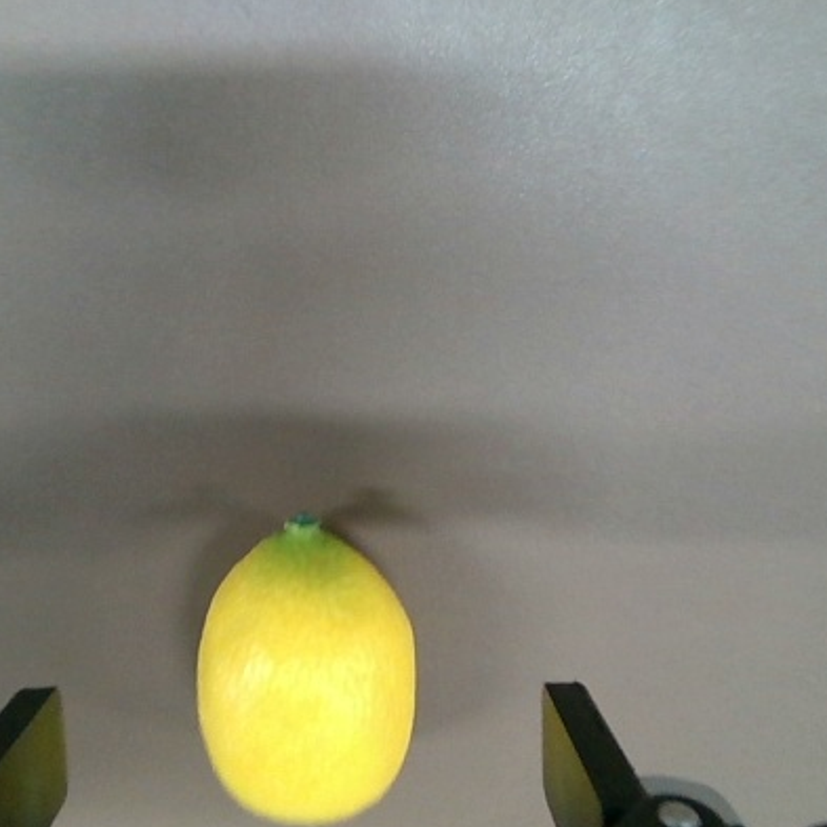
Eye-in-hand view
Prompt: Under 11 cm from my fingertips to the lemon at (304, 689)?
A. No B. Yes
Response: B

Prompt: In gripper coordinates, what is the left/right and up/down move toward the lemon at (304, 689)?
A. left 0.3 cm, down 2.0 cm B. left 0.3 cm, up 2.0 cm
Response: A

